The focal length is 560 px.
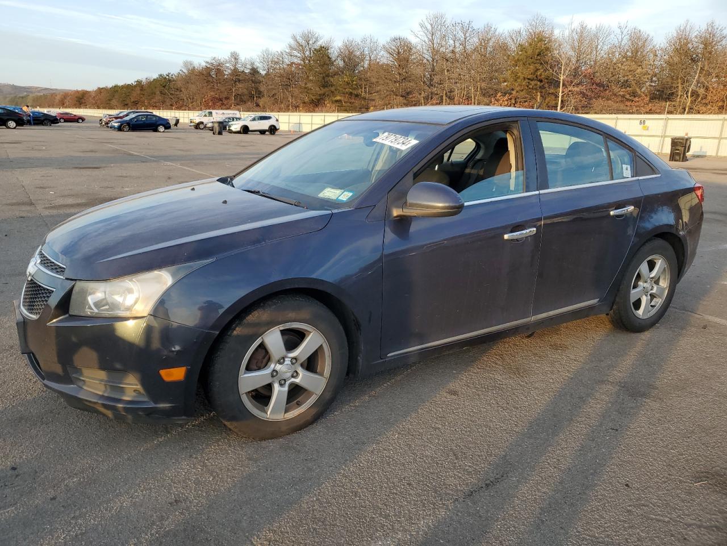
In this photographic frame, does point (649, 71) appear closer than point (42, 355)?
No

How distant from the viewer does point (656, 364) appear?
384cm

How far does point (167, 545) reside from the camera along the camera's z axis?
210 cm

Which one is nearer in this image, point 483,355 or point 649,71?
point 483,355

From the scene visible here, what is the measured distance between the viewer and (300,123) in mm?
59156

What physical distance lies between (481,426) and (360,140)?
6.37ft

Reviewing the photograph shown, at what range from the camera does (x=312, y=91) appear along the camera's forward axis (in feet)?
252

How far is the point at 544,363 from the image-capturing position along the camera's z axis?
3803 millimetres

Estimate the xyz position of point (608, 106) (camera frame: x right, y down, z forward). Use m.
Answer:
(21.99, -14.99, 50.03)

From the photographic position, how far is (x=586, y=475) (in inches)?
102

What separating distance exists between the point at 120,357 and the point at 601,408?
2.61 m

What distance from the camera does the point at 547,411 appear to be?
3.17m

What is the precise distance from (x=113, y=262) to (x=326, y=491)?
1.40 metres

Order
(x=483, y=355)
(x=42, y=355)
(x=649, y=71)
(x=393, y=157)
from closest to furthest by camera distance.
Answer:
1. (x=42, y=355)
2. (x=393, y=157)
3. (x=483, y=355)
4. (x=649, y=71)

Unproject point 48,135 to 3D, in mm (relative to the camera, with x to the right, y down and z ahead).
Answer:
(-18928, -8278, 33438)

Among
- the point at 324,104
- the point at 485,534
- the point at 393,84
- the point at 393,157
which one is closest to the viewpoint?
the point at 485,534

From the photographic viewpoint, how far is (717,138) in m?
29.7

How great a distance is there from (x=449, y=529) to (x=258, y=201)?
2009 millimetres

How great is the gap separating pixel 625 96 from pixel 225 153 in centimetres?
4507

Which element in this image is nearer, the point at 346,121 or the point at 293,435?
the point at 293,435

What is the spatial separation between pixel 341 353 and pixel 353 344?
11 cm

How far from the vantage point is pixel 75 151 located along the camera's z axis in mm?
22016

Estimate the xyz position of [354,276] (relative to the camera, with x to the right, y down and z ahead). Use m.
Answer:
(-0.04, 0.02, 2.83)
